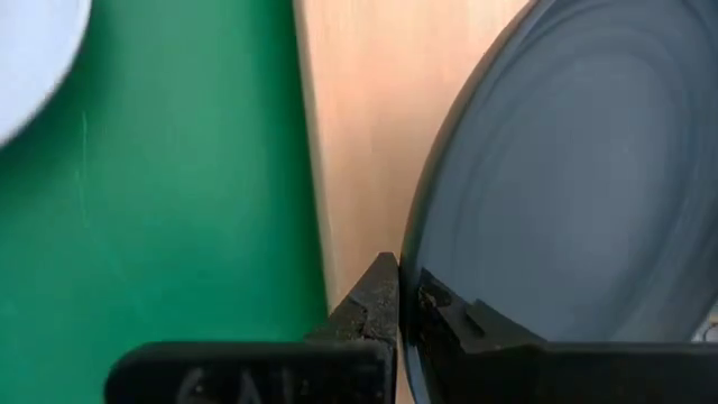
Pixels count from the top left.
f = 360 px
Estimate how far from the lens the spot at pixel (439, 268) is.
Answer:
10.7 centimetres
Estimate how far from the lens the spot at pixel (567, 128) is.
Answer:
11.9 centimetres
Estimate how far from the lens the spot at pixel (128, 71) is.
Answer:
15.3 centimetres
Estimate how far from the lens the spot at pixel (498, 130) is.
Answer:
10.8 centimetres
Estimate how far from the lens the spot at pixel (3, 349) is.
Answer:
12.6 centimetres
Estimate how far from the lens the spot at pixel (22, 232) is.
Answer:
13.2 centimetres
